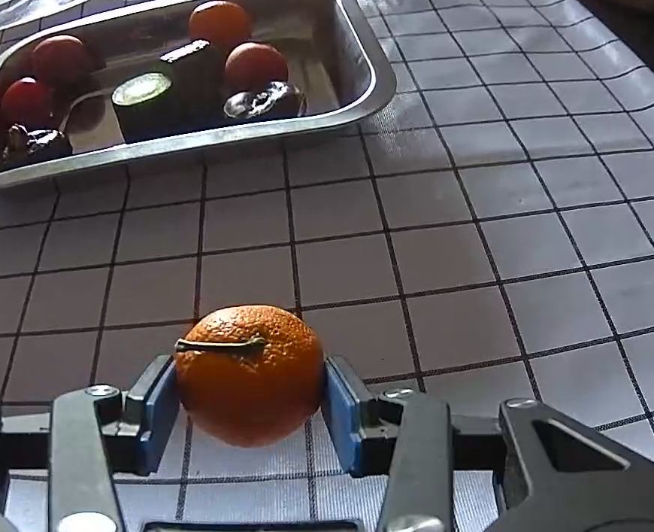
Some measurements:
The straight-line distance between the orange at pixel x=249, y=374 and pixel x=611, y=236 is 18.7 centimetres.
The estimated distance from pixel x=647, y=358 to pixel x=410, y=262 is 10.7 centimetres.
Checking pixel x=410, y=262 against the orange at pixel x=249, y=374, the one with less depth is the orange at pixel x=249, y=374.
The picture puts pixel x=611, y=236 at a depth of 23.2 centimetres.
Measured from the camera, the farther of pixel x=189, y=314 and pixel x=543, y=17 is pixel x=543, y=17.
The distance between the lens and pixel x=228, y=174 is 27.5 centimetres.
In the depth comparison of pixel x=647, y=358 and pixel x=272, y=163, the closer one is pixel x=647, y=358.
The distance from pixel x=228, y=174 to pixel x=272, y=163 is 2.3 centimetres.
